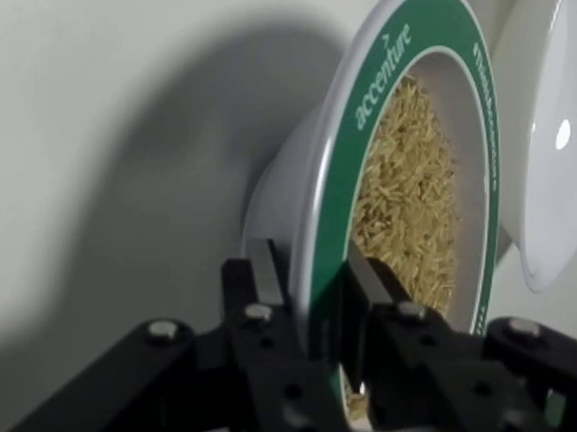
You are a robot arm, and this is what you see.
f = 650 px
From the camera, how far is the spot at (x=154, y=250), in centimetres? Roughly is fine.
roughly 18 cm
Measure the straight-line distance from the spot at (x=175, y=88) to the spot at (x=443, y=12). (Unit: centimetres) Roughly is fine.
roughly 8 cm
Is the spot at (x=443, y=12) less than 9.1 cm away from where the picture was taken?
no
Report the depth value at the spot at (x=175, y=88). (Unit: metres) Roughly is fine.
roughly 0.17 m
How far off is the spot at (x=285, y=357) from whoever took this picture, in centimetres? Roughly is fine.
roughly 11 cm
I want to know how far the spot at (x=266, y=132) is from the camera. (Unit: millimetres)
roughly 211 mm
